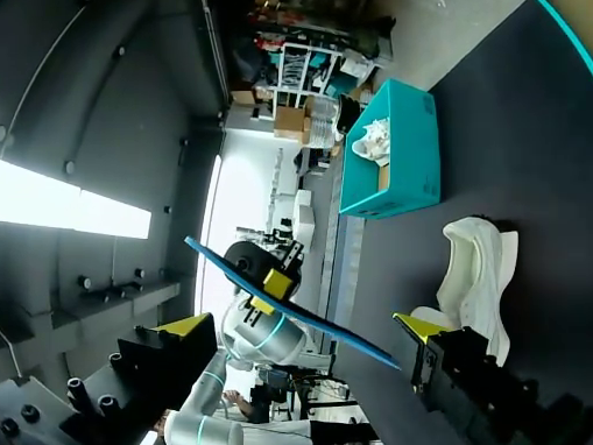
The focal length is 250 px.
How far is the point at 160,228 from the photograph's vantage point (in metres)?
4.32

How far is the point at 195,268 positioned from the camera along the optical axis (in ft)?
15.38

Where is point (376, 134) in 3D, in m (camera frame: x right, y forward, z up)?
(0.230, 0.649, 0.256)

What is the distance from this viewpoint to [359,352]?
2.553ft

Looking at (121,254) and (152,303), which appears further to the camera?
(152,303)

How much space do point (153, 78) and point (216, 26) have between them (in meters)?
1.27

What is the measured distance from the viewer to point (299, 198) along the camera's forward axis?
2.65m

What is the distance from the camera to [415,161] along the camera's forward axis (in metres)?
0.48

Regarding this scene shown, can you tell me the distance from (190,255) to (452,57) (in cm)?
520.3

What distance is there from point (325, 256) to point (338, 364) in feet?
2.37

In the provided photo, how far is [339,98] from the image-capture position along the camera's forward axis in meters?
1.55

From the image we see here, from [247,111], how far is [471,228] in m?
5.55

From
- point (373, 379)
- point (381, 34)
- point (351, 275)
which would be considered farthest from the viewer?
point (381, 34)

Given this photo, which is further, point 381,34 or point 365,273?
point 381,34

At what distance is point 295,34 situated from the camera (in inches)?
97.74

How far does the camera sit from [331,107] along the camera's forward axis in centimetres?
280.9

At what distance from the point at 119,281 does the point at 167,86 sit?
3305 millimetres

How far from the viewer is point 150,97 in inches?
118.04

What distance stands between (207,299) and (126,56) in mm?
4619

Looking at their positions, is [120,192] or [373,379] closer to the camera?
[373,379]

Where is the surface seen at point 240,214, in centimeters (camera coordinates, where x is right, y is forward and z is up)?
(-112.8, 485.7, 15.5)

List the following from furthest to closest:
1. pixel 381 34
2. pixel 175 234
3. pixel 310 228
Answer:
pixel 175 234, pixel 381 34, pixel 310 228

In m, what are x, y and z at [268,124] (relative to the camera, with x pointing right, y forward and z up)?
(-0.617, 5.021, 2.148)
